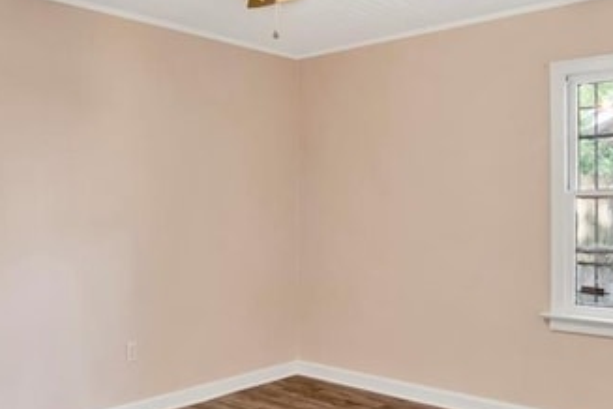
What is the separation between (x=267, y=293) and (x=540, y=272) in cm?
196

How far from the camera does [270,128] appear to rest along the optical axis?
5323 millimetres

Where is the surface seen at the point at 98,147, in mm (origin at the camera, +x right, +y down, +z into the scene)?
(-1292, -357, 4005)

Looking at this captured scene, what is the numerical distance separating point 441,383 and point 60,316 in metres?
2.65

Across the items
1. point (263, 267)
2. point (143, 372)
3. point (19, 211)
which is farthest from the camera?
point (263, 267)

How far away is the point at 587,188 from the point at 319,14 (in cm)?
196

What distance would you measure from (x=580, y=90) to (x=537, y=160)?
475 millimetres

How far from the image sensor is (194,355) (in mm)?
4655

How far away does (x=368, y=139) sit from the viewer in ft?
17.0

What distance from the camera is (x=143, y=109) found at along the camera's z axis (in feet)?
14.1

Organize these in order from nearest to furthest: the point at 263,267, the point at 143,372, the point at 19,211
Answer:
the point at 19,211 → the point at 143,372 → the point at 263,267

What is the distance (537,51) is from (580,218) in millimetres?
1065

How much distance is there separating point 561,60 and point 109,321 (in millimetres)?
3200

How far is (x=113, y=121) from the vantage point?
4.10 m

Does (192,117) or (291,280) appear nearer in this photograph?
(192,117)

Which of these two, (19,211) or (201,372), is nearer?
(19,211)

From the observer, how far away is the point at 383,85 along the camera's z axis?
16.7 feet

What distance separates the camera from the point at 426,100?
193 inches

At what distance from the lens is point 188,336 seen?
4617 millimetres

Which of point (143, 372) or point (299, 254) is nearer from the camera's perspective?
point (143, 372)

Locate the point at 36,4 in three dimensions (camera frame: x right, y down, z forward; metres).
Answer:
(-1.55, -1.15, 3.66)

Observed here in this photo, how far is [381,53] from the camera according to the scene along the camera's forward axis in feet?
16.7

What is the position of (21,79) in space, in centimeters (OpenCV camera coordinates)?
(-161, -71, 359)
